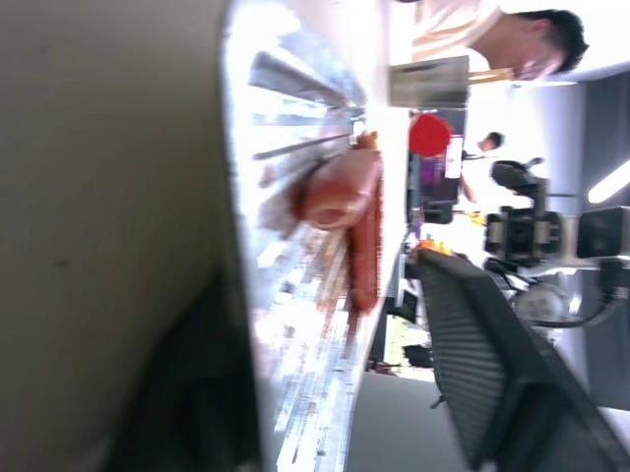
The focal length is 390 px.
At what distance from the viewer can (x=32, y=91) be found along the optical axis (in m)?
0.05

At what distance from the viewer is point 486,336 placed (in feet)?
0.21

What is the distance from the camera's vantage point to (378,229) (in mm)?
164

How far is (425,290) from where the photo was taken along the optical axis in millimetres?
96
